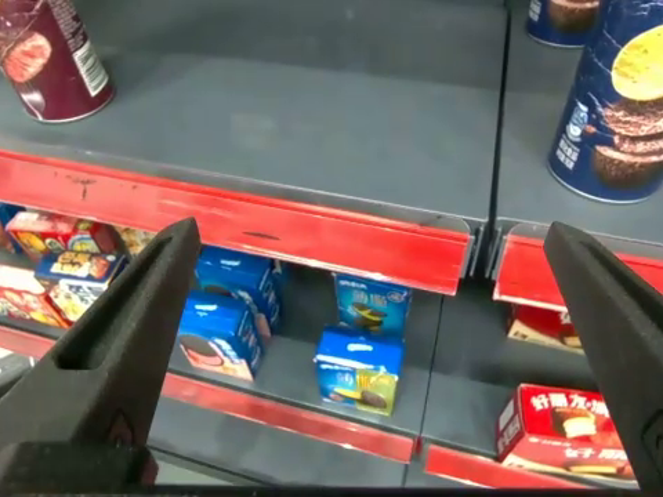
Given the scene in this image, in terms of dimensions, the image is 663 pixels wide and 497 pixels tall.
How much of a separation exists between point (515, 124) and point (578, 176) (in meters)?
0.077

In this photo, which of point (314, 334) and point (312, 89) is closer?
point (312, 89)

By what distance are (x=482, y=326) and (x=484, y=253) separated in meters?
0.395

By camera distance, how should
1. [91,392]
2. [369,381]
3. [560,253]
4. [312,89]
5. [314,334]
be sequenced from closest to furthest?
[91,392] < [560,253] < [312,89] < [369,381] < [314,334]

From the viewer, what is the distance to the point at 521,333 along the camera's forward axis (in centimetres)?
62.2

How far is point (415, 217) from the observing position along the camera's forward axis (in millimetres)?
281

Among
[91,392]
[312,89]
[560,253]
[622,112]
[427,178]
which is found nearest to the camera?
[91,392]

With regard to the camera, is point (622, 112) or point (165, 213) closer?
point (622, 112)

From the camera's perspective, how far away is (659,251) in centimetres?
24.1

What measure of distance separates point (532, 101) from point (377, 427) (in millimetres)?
413

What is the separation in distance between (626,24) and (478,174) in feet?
0.375

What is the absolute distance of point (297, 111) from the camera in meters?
0.344

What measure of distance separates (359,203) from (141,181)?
0.149 m

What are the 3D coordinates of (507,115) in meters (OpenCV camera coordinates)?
(0.131, -0.099, 0.334)

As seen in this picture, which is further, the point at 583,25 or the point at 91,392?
the point at 583,25

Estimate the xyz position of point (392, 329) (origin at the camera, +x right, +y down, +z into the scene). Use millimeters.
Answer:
(82, 108, 602)

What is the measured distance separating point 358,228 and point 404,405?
37.7cm

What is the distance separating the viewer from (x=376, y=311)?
0.584 metres

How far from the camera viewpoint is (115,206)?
325mm

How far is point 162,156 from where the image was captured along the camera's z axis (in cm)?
31.3

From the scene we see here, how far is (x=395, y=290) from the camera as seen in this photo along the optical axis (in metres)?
0.550

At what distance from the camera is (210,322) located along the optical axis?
0.490 metres

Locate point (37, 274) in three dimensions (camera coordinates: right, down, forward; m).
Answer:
(-0.359, 0.032, 0.563)
